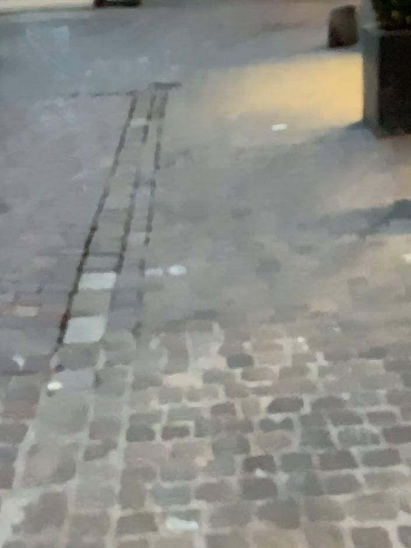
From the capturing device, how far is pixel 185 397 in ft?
8.62

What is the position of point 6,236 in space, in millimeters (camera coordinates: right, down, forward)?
(-901, -171, 4137)

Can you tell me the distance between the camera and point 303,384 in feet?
8.70

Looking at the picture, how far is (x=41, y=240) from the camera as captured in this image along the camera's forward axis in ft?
13.4

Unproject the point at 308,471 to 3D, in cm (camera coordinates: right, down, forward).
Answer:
(25, 48, 222)

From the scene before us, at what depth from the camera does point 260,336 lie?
299 centimetres

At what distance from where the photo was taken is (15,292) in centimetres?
347

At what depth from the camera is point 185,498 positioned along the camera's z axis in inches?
84.5

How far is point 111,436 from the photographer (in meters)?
2.45

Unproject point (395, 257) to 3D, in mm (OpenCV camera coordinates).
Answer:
(738, -61, 3618)

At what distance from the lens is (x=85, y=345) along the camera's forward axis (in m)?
3.02

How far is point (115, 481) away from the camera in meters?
2.24
